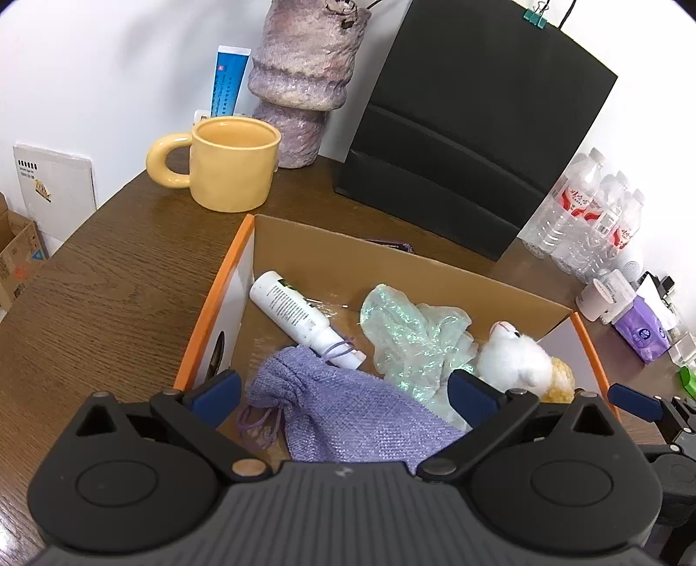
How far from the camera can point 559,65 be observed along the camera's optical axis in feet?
0.786

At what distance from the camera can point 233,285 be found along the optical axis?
19.1 centimetres

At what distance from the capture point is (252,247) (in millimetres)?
228

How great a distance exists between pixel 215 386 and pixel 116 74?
2.207 feet

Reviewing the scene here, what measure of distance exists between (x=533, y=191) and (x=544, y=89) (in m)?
0.135

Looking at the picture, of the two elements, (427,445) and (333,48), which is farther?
(333,48)

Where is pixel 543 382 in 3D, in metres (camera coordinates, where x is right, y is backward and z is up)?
(0.154, -0.213, -0.070)

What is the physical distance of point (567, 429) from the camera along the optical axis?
0.064m

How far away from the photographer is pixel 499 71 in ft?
0.885

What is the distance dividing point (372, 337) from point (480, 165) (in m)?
0.262

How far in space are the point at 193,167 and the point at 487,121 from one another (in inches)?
12.87

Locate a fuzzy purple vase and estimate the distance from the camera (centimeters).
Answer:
(304, 73), 31.0 centimeters

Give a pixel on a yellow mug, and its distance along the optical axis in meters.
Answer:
(230, 165), 0.282 meters

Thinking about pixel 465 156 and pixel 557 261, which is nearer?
pixel 465 156

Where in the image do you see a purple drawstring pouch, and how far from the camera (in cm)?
[348,418], 17.1 cm

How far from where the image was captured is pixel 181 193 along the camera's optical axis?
1.055 ft

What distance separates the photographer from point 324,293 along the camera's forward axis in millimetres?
268

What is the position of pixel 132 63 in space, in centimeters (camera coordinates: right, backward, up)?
(-39.6, -39.2, 42.6)

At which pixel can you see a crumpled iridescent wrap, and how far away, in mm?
(413, 340), 224 mm

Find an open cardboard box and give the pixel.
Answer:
(391, 265)

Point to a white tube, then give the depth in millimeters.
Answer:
(296, 314), 228 millimeters

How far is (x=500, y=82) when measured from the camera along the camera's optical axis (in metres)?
0.277

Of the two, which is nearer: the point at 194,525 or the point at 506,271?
the point at 194,525
